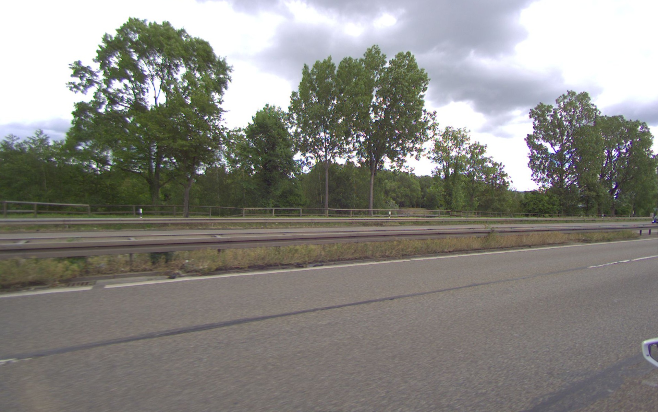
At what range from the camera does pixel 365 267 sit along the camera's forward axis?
8.69m

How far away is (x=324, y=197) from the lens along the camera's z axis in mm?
40185

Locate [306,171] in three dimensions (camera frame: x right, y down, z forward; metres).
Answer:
(-3.14, -4.40, 42.05)

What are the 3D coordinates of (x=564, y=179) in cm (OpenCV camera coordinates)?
(4482, -538, 6474)

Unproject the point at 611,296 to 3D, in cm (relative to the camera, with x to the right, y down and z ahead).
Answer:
(493, 149, 594)

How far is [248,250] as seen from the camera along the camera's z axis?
8341mm

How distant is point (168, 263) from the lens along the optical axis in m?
7.85

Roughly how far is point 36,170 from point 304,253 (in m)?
28.0

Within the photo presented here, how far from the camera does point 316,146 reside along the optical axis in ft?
118

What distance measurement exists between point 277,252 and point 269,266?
467 millimetres

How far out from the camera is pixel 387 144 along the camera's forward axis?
37.0 meters

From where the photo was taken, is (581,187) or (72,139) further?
(581,187)

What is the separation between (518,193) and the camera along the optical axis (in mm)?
72379

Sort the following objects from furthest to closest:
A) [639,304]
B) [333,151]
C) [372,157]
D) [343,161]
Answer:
[343,161] → [372,157] → [333,151] → [639,304]

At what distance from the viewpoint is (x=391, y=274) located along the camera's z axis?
25.2 feet

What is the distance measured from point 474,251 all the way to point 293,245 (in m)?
6.89

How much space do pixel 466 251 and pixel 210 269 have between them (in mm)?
8934

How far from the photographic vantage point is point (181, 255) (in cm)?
821

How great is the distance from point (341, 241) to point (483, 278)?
180 inches

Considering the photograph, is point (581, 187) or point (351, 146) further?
point (581, 187)

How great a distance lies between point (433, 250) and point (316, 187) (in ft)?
102

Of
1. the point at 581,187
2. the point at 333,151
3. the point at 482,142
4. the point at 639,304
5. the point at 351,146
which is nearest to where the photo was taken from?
the point at 639,304

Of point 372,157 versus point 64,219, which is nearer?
point 64,219
